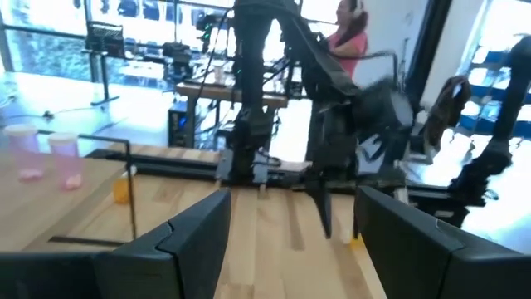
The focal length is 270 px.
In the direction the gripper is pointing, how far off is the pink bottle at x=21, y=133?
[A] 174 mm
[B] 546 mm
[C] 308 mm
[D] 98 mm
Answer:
[A]
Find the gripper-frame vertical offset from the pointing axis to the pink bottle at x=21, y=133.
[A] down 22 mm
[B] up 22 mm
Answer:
[A]
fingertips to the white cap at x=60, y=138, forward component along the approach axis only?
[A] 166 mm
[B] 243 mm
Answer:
[A]
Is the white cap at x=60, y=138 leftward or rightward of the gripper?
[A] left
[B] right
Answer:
[A]
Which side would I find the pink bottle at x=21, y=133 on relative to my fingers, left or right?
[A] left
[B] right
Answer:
[A]
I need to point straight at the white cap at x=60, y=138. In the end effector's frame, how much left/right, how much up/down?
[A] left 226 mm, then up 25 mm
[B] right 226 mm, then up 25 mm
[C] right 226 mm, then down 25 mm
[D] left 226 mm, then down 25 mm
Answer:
[D]
